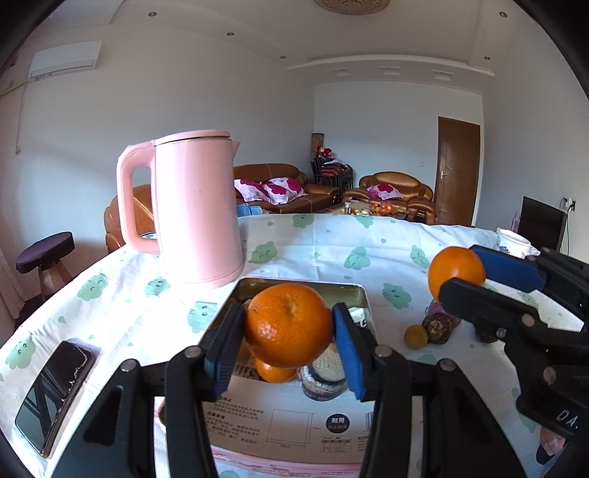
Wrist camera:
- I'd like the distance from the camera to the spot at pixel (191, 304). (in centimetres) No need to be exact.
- 28 centimetres or so.
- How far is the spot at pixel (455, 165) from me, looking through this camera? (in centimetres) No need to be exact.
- Close to 309 centimetres.
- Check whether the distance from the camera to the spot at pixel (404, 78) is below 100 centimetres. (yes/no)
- no
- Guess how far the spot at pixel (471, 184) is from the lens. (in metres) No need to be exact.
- 3.03 metres.
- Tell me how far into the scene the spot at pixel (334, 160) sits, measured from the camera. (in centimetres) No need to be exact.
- The depth is 398 centimetres.
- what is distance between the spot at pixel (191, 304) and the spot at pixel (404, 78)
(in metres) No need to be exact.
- The distance is about 4.76 metres.
